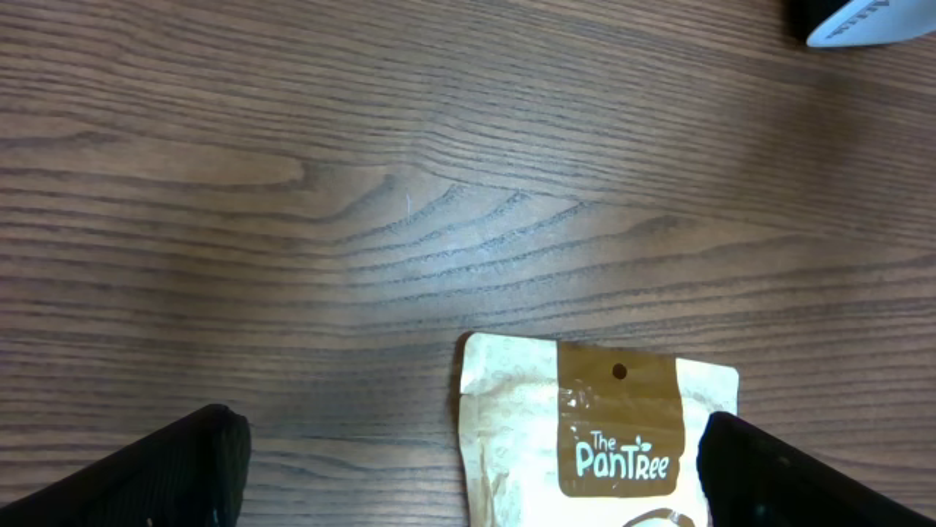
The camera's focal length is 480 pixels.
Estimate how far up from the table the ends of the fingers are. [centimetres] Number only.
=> 12.6
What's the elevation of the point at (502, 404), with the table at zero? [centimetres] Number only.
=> 1.9
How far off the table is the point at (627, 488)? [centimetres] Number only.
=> 2.8
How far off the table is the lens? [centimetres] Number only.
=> 21.9
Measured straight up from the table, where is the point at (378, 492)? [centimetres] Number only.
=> 0.0
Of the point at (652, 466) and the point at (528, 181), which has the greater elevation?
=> point at (652, 466)
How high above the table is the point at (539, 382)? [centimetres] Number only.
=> 1.7
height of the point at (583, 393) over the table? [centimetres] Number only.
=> 1.8
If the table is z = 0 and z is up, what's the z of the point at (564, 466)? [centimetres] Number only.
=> 3.0
